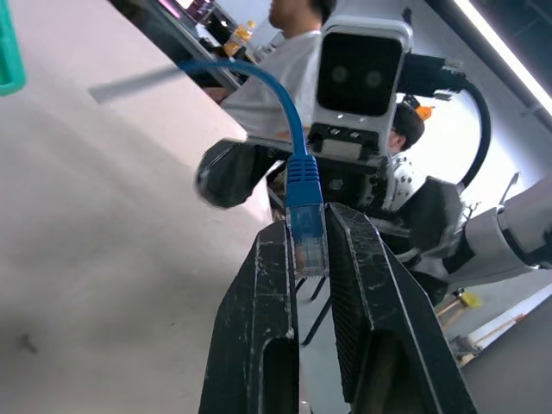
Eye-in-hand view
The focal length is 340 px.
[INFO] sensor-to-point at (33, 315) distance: 0.13 m.
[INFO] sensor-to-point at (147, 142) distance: 0.32 m.
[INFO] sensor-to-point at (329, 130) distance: 0.20 m.
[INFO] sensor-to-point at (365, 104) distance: 0.18 m.
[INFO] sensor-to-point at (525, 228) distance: 0.29 m.
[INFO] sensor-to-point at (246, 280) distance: 0.07 m.
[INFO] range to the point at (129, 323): 0.17 m.
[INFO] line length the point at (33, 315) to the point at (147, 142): 0.21 m.
